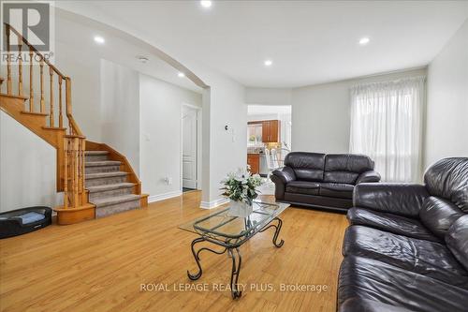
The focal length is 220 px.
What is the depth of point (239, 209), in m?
2.08
